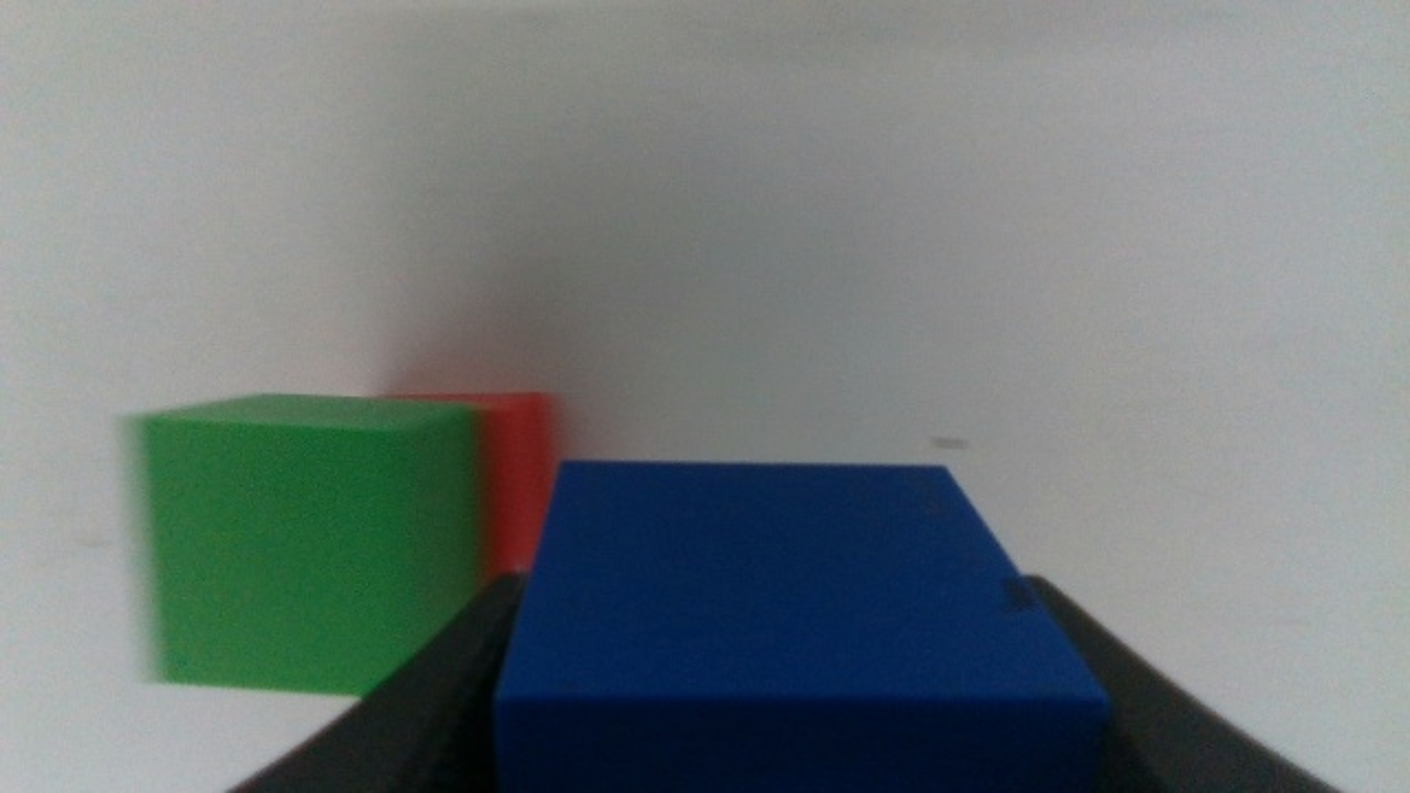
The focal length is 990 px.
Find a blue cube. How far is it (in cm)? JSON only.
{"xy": [789, 637], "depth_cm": 10.0}
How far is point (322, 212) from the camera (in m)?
0.272
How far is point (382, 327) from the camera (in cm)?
27.2
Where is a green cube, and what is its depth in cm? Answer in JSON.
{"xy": [311, 487], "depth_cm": 18.0}
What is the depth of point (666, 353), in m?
0.270
